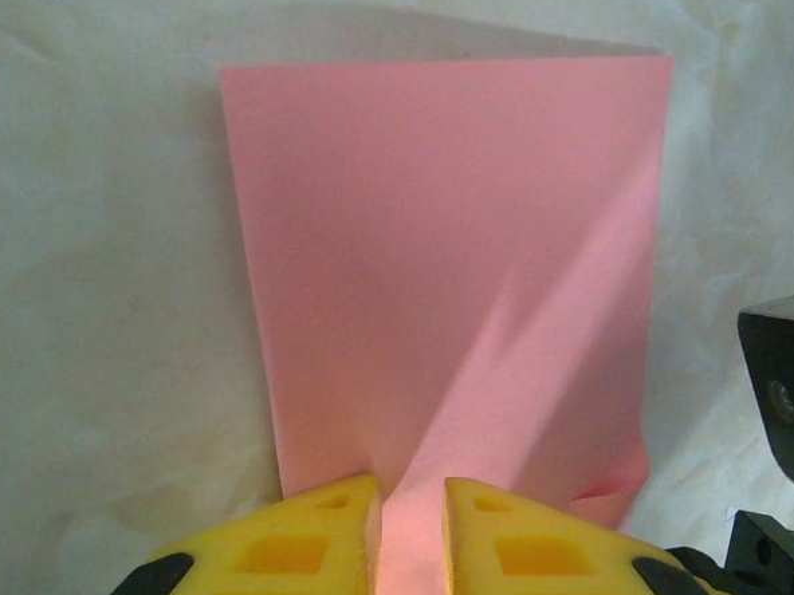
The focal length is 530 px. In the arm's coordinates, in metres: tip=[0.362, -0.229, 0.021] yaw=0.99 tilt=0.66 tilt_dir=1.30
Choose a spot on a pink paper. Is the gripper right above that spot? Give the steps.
Pink paper: pixel (448, 217)
Going straight down, the gripper lands at: (397, 490)
Error right in the image ≈ 0.009 m
Error up in the image ≈ 0.049 m
Image right, in the arm's axes = (cos(yaw), sin(yaw)) = (cos(0.99), sin(0.99)) = (0.549, 0.836)
Image up, in the arm's axes = (-sin(yaw), cos(yaw)) = (-0.836, 0.549)
Move = error right · image right + error up · image up = 0.009 · (0.549, 0.836) + 0.049 · (-0.836, 0.549) = (-0.036, 0.034) m
Goal = tip + move = (0.362, -0.229) + (-0.036, 0.034) = (0.326, -0.195) m
Length of the move = √((-0.036)² + 0.034²) = 0.050 m
Lined up (within 0.02 m)? 0.050 ≥ 0.02, so no
